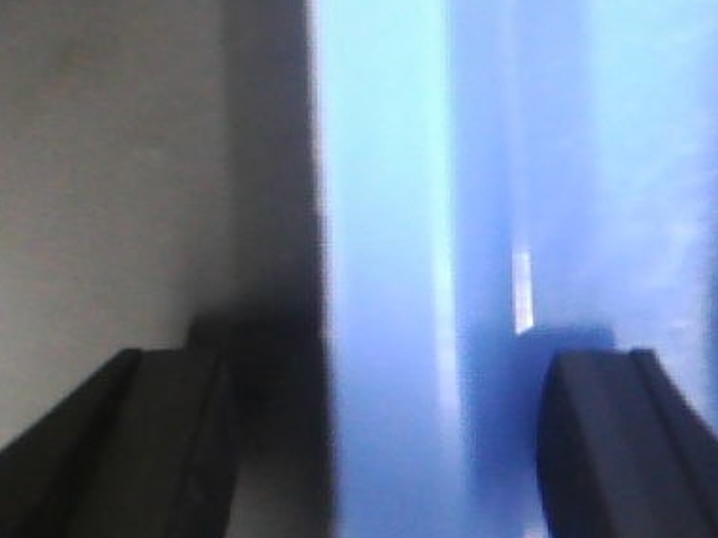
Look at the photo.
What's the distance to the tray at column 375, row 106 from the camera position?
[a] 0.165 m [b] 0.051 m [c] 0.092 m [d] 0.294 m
c
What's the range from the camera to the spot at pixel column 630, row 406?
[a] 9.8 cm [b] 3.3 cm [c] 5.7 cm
a
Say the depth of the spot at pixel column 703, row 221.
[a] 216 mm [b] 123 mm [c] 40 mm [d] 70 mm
b
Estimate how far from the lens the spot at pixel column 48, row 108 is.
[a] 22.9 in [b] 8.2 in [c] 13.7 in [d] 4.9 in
d
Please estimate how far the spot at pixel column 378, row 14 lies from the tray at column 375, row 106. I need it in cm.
0.9 cm.
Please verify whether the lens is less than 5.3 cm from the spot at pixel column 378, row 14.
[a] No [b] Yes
a
